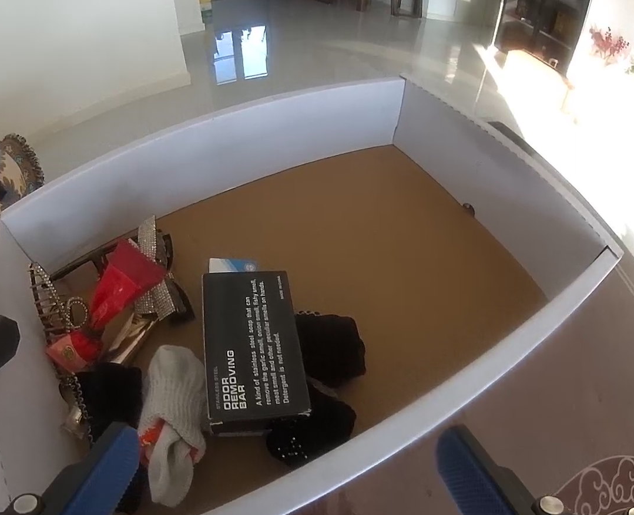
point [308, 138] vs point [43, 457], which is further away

Point [308, 138].

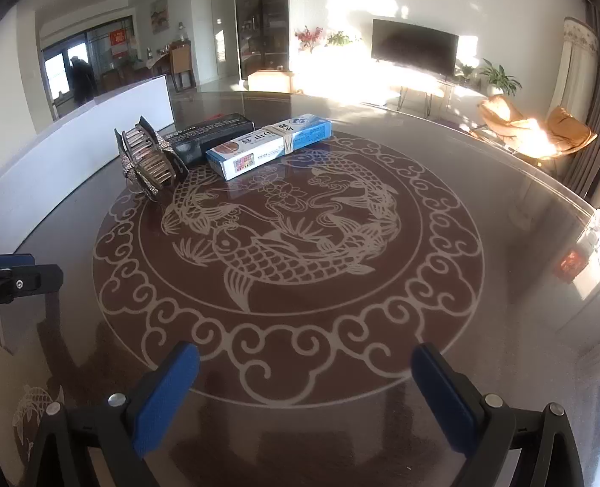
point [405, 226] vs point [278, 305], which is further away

Point [405, 226].

